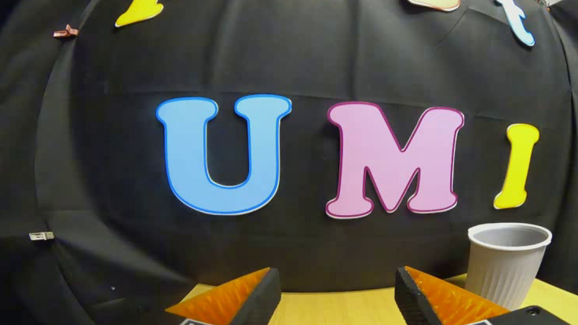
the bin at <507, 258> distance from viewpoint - 295 millimetres.
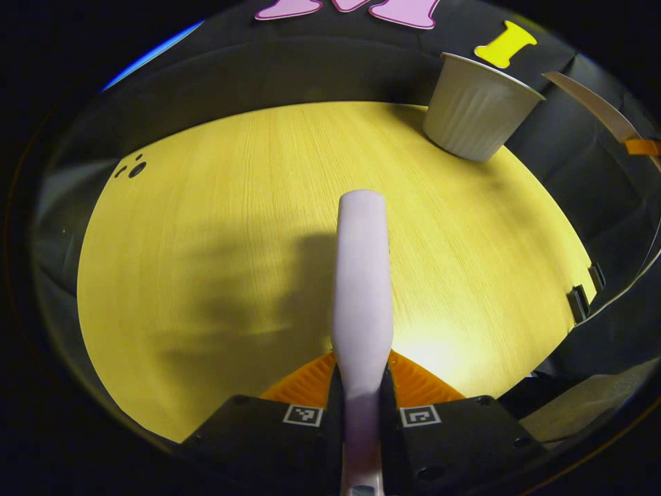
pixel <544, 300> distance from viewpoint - 167 millimetres.
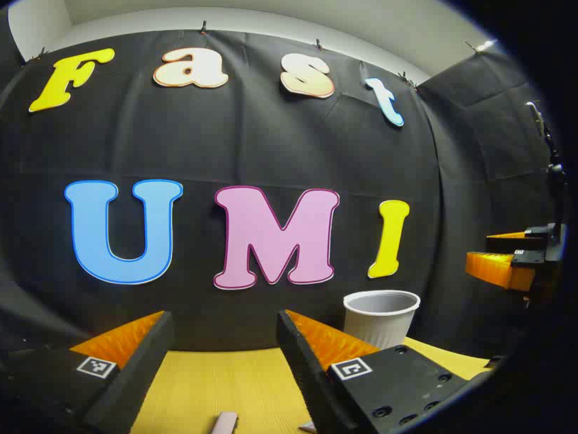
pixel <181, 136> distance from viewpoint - 431 millimetres.
